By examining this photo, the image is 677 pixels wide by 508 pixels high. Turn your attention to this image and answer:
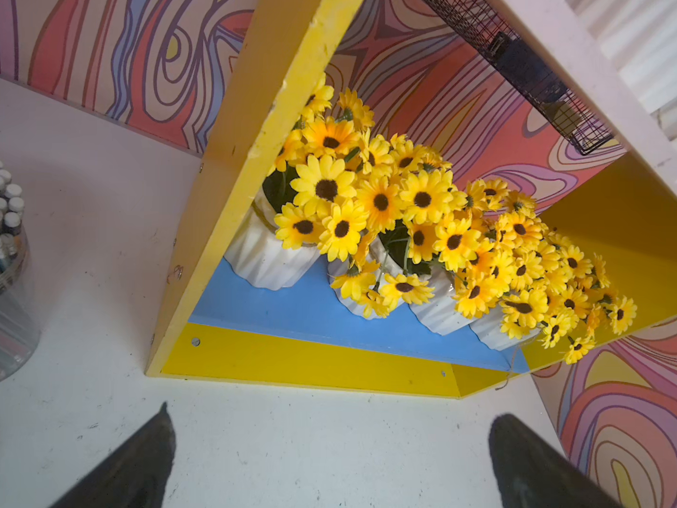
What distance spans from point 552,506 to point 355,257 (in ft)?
0.557

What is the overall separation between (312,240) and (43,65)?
50.6 centimetres

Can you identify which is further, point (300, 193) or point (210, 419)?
point (210, 419)

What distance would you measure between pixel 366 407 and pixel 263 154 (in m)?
0.418

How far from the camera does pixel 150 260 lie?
15.94 inches

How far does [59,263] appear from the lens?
345 millimetres

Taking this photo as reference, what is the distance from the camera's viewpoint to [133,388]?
1.071ft

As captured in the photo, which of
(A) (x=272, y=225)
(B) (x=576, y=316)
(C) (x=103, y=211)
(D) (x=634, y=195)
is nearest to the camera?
(A) (x=272, y=225)

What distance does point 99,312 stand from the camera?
34.3cm

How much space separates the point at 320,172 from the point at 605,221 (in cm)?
46.5

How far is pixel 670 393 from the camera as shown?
2.090 ft

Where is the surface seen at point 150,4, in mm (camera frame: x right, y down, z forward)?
(-247, -306, 410)

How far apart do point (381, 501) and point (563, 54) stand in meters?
0.466

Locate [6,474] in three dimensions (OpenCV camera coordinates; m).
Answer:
(-0.265, 0.164, 0.251)

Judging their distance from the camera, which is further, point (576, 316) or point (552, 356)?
point (552, 356)

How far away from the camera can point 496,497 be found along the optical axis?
0.523 meters

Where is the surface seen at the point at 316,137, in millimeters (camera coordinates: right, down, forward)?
(-15, -72, 211)

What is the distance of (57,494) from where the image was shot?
0.261m

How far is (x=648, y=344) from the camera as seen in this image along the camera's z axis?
2.221 feet

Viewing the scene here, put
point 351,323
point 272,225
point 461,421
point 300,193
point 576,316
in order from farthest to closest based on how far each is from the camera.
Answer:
point 461,421
point 576,316
point 351,323
point 272,225
point 300,193

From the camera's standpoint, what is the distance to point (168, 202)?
0.462 metres

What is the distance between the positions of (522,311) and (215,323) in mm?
274

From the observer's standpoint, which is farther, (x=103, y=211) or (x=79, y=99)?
(x=79, y=99)
